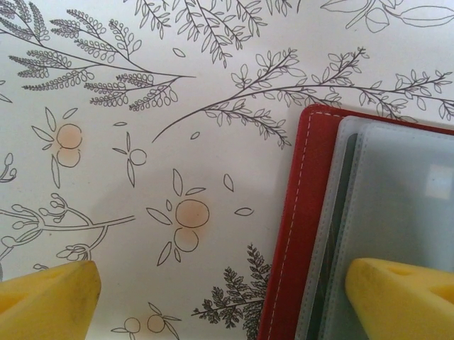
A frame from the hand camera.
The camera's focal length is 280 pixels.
[request] sideways move needed to align with the red card holder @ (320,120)?
[reply] right by 1.2 inches
[request] How far does the hand need to go straight ahead to be even with the red card holder?
[reply] 1.0 inches
[request] Am I supposed to move up or down in my camera frame to point at the red card holder?
[reply] up
